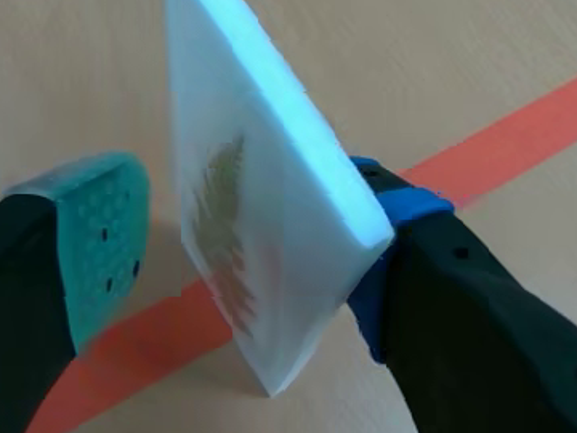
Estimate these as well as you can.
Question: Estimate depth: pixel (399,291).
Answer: 0.086 metres

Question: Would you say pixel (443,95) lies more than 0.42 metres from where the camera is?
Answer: No

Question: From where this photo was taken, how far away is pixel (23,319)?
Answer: 0.082 metres

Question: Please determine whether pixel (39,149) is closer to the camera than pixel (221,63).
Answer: No

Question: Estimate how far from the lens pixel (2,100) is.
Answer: 0.215 metres

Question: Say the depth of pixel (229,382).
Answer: 0.186 metres

